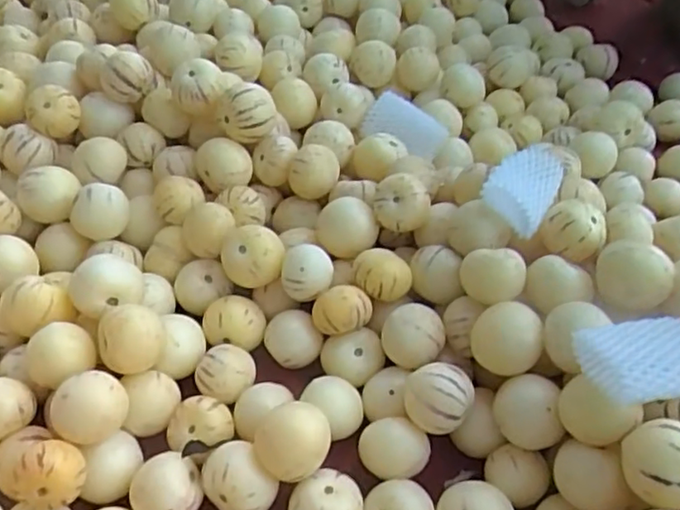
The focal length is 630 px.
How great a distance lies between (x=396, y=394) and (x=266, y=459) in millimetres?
111

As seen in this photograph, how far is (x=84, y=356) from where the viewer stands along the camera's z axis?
45.1 centimetres

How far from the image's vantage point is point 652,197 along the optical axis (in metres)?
0.678

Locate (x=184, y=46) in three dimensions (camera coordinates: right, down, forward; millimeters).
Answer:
(-158, -212, 643)

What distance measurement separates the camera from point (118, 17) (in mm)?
738

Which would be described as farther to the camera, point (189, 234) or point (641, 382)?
point (189, 234)

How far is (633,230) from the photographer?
486 mm

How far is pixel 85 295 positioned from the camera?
478 millimetres

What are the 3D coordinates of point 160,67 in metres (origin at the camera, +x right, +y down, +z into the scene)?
(-0.190, -0.199, 0.669)

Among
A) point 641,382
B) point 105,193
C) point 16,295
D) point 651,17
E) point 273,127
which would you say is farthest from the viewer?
point 651,17

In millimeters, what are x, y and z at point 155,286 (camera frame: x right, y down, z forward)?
(-155, 26, 528)

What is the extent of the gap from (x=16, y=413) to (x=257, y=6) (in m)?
0.581

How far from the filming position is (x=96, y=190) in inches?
21.29

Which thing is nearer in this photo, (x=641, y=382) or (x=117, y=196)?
(x=641, y=382)

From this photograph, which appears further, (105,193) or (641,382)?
(105,193)

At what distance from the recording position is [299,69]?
712 mm

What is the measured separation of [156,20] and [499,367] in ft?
1.785

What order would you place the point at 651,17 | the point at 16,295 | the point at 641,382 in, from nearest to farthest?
1. the point at 641,382
2. the point at 16,295
3. the point at 651,17

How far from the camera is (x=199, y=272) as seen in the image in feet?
1.762

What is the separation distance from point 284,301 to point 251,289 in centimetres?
3.0

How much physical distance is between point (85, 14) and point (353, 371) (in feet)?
1.830

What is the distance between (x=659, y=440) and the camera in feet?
1.195

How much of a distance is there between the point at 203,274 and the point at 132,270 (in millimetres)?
63
